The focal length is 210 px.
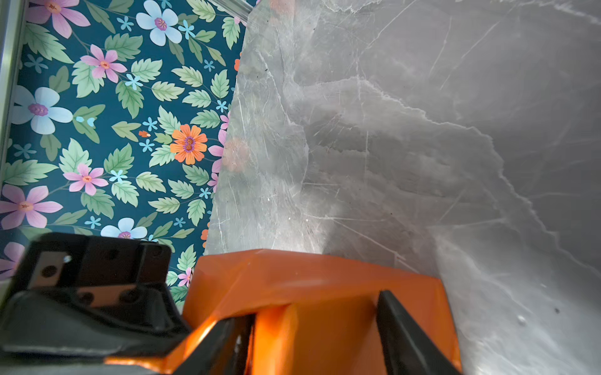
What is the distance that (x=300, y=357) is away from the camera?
0.07 meters

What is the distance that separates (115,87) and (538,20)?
715 mm

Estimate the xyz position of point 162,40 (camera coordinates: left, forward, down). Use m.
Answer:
(0.382, 0.526, -0.333)

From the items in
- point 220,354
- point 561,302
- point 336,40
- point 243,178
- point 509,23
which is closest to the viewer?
point 220,354

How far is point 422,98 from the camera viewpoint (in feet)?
0.59

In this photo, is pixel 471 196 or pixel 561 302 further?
pixel 471 196

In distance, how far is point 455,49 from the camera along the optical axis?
164mm

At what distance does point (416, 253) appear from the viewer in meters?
0.17

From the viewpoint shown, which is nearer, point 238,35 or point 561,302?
point 561,302

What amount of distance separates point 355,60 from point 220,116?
20.47 inches

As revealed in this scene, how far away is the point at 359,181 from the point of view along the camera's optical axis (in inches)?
8.60

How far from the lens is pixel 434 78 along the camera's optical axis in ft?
0.57

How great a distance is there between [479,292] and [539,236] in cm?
4.7

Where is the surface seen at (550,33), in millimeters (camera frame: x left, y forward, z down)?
(-141, 125, -84)

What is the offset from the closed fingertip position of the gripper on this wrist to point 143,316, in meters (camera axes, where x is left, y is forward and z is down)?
(0.103, 0.032, 0.026)

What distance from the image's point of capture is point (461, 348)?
13.9 centimetres

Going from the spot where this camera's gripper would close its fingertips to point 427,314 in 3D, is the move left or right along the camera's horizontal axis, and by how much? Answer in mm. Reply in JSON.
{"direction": "right", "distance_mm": 68}

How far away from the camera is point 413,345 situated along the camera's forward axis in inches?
2.44

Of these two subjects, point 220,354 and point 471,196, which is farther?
point 471,196

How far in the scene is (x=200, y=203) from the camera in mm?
650

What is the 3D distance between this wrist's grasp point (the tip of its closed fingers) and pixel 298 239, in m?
0.19

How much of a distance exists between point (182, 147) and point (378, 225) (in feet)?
1.98

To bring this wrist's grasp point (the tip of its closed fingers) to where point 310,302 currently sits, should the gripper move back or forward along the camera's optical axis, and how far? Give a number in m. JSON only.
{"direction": "back", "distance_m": 0.018}

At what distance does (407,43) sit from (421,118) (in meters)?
0.07

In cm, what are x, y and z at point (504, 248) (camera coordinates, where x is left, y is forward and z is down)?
(-11.7, 12.9, 3.9)

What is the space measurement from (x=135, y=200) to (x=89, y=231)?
0.356 ft

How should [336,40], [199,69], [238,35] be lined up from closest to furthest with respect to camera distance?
[336,40] → [199,69] → [238,35]
